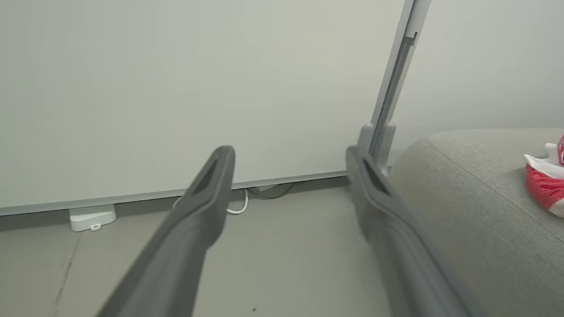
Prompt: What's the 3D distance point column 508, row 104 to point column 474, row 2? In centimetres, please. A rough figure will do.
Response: 44

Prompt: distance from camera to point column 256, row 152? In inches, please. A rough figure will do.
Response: 30

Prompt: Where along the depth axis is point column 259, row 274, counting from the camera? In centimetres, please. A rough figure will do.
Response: 66

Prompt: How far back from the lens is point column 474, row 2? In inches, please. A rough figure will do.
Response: 27

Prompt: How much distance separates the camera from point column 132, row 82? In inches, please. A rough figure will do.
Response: 23

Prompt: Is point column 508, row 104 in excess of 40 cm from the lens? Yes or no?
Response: yes

